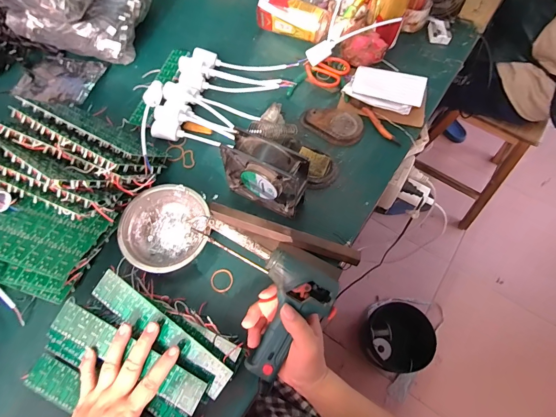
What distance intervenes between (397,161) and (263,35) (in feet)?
1.35

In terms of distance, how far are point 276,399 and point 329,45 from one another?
640 mm

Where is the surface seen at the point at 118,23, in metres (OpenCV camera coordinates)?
(-0.306, -0.354, 0.632)

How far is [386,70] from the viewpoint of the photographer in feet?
2.17

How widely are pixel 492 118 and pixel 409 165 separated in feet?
1.75

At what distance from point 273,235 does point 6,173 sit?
1.214 ft

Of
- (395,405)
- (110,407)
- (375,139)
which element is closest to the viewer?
(110,407)

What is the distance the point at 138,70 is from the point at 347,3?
466mm

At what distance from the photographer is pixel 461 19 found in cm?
75.1

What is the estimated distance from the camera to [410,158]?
0.64 metres

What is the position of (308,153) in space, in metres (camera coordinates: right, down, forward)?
(0.053, -0.095, 0.564)

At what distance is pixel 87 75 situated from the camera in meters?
0.64

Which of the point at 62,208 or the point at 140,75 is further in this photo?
the point at 140,75

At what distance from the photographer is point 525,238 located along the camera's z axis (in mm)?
1360

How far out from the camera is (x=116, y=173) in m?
0.45

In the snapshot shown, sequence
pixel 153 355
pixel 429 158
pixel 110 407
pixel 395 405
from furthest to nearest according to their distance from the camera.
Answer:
pixel 429 158 → pixel 395 405 → pixel 153 355 → pixel 110 407

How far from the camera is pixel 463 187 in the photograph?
1.22 meters

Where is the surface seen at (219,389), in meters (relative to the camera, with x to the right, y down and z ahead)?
(-0.068, 0.213, 0.387)

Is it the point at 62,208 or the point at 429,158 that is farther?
the point at 429,158

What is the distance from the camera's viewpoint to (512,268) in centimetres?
128.9

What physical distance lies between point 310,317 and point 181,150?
1.192 feet

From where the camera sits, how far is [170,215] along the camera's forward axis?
51.3cm

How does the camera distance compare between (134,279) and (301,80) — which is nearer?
(134,279)
